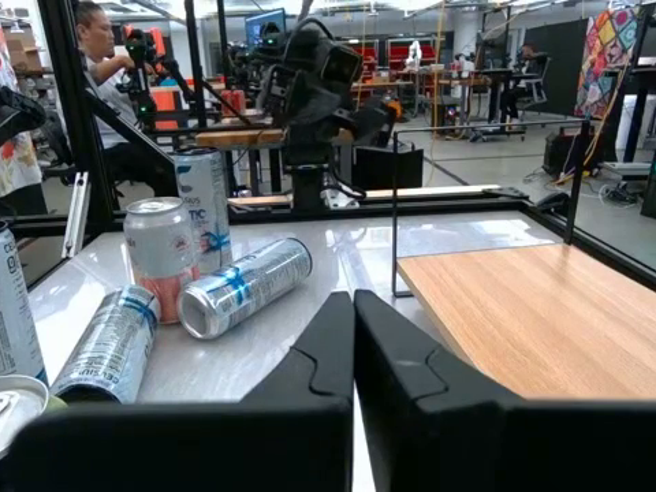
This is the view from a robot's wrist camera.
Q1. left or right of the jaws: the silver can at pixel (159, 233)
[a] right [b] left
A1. [b] left

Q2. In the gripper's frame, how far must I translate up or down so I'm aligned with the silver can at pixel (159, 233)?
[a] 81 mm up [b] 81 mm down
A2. [b] 81 mm down

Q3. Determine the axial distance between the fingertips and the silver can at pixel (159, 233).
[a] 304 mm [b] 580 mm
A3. [a] 304 mm

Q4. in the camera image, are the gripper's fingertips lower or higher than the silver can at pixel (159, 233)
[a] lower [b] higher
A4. [a] lower

